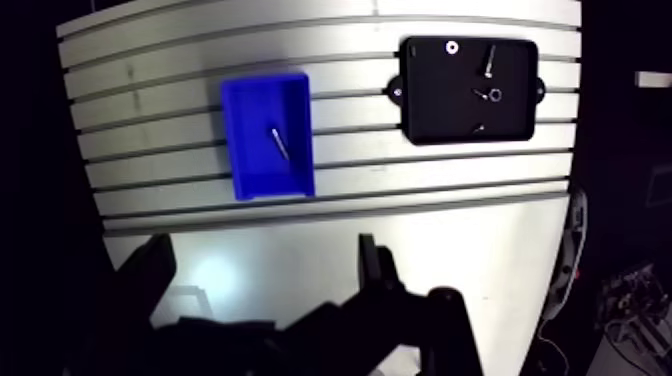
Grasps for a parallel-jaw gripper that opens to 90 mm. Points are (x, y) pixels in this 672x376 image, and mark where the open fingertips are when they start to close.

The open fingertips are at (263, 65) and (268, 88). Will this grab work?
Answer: Yes

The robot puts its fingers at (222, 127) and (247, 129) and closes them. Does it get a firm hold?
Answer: Yes

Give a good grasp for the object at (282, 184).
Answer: [[215, 133], [258, 152]]

